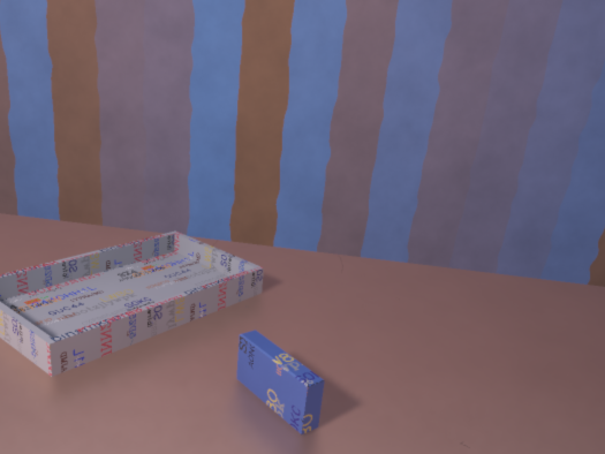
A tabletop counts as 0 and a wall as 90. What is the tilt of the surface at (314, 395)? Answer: 90 degrees.
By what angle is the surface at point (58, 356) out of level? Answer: 90 degrees.
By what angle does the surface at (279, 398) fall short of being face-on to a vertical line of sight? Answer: 90 degrees.
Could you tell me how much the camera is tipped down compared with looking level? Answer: 18 degrees.
